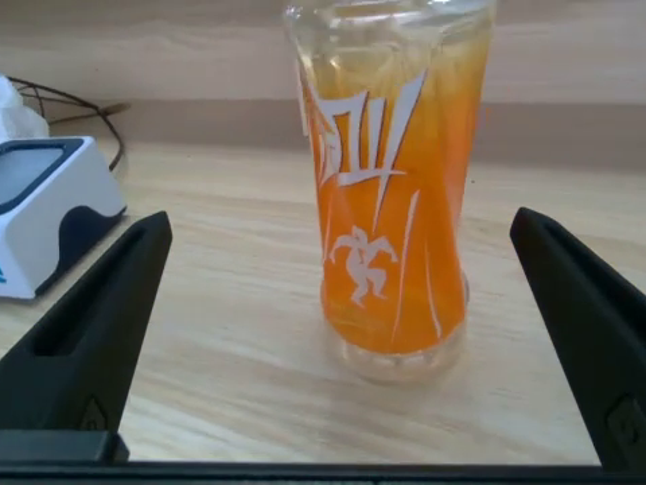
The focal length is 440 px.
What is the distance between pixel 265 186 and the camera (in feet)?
1.18

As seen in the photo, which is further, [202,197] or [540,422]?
[202,197]

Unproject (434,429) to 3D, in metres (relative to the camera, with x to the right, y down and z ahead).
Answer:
(0.046, 0.078, 0.185)

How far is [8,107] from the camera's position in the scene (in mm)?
441

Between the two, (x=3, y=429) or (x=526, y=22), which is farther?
(x=526, y=22)

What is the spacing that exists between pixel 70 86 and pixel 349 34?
0.70 m

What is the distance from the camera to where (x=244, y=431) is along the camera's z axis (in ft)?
0.64

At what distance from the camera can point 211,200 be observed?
35.7cm

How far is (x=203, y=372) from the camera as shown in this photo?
0.729ft

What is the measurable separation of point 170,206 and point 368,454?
255mm

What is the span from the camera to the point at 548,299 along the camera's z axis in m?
0.11

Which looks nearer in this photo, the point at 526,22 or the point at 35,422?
the point at 35,422

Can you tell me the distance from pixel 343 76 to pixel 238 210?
228 mm

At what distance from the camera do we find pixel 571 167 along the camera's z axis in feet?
1.06

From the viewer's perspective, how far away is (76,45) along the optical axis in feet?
2.00

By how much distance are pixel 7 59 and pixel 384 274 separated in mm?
779

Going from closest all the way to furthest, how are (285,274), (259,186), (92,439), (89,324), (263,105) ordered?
(92,439)
(89,324)
(285,274)
(259,186)
(263,105)

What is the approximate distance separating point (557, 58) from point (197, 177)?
0.34 metres

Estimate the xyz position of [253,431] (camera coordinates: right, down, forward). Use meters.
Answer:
(-0.031, 0.083, 0.194)

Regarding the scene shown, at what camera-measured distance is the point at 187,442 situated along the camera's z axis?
0.19m

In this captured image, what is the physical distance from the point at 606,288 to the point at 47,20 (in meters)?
0.74

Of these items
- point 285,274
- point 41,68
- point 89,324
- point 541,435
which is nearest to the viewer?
point 89,324

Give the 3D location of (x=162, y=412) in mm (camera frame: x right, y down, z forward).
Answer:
(-76, 81, 207)
